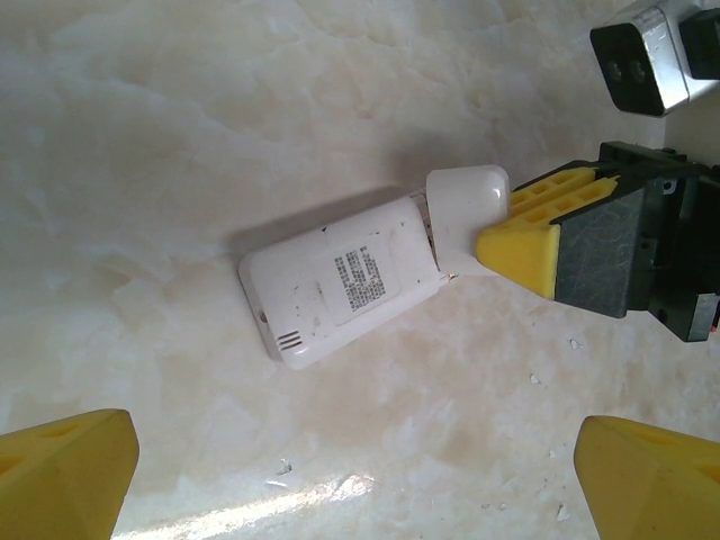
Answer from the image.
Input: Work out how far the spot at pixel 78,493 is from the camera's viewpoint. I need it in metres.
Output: 0.076
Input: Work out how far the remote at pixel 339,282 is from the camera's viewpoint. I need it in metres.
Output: 0.196
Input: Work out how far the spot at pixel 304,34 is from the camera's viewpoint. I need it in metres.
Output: 0.215
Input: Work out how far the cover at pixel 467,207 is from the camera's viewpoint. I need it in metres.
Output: 0.205
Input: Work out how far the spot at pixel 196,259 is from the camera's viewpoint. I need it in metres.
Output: 0.182
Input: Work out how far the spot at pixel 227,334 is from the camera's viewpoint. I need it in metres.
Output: 0.187
